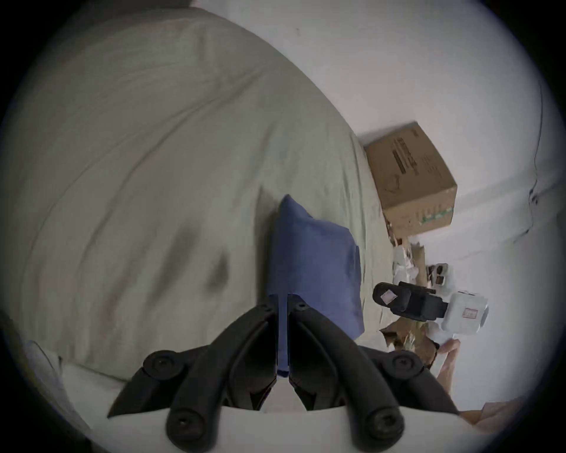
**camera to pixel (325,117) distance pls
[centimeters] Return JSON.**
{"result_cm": 56.3}

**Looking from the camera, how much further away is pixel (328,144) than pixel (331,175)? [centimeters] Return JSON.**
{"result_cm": 6.9}

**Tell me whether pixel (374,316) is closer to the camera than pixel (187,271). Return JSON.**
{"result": false}

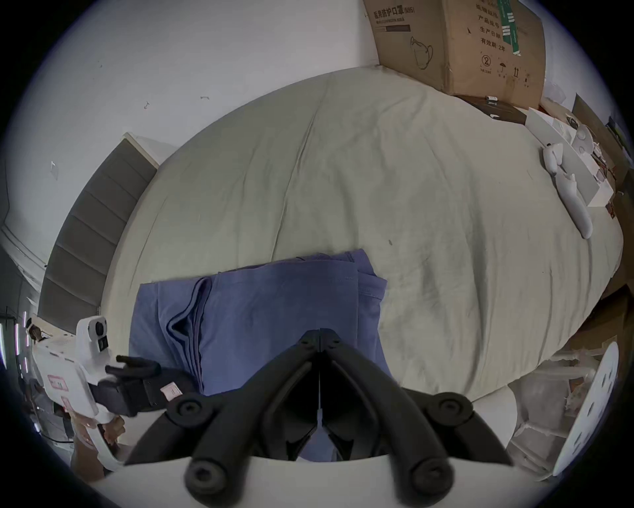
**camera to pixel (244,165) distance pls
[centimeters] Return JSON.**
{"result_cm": 34.8}

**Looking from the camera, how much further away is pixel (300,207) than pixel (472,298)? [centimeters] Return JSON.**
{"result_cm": 10.7}

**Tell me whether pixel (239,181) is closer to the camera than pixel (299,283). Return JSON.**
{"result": false}

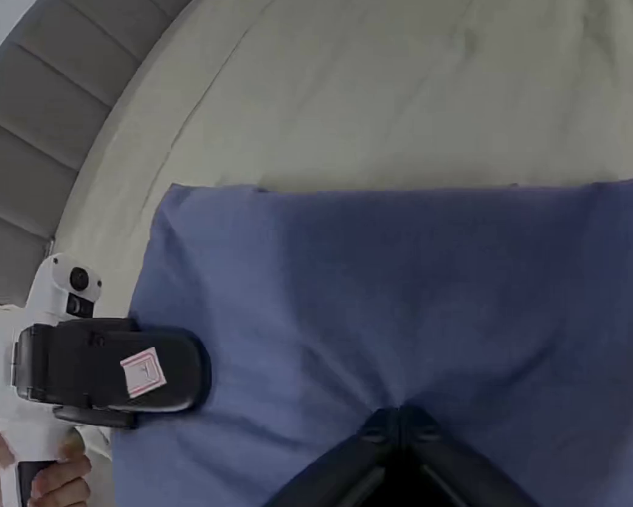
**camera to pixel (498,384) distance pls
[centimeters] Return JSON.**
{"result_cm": 10.8}

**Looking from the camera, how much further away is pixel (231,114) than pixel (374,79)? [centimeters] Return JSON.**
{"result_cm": 8.4}

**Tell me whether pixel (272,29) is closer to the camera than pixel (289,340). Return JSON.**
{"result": false}

